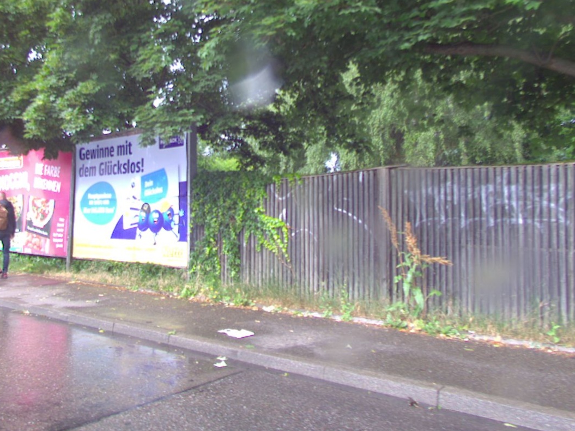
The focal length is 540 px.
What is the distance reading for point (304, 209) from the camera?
844 centimetres

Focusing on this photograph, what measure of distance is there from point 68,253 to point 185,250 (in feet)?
11.6

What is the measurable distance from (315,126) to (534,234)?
529 cm

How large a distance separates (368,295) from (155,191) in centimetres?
450

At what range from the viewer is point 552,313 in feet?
21.0

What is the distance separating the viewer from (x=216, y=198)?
9226 millimetres

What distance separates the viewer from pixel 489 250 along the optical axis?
7024mm

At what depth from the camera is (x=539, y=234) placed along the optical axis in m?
6.75

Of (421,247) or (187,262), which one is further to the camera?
(187,262)

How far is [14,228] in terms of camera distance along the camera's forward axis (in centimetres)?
1069

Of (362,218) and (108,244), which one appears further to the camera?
(108,244)

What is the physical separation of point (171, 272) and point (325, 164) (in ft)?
69.8

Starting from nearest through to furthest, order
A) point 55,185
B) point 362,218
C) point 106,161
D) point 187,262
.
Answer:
point 362,218, point 187,262, point 106,161, point 55,185

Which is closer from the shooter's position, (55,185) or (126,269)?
(126,269)

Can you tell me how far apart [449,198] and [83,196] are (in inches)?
300

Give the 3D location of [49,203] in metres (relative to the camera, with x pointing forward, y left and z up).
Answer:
(12.07, 5.58, 0.26)

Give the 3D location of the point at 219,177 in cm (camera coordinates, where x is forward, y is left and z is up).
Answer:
(931, 118, 63)

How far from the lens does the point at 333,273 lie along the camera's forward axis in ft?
26.8

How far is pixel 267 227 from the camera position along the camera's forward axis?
8.74 m

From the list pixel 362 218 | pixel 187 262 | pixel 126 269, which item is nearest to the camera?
pixel 362 218

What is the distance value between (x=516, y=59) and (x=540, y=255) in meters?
2.74

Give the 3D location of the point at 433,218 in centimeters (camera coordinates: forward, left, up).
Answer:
(740, -183, -4)

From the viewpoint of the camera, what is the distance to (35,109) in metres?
8.99
